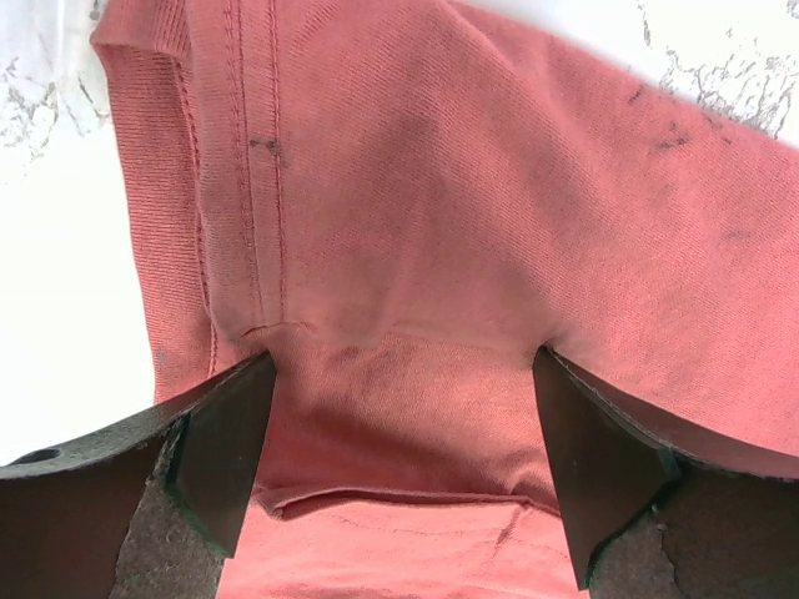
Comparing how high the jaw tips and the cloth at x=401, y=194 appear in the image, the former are lower.
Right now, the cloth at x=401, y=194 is 5.4 cm from the gripper tips.
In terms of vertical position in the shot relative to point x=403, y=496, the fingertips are further up.
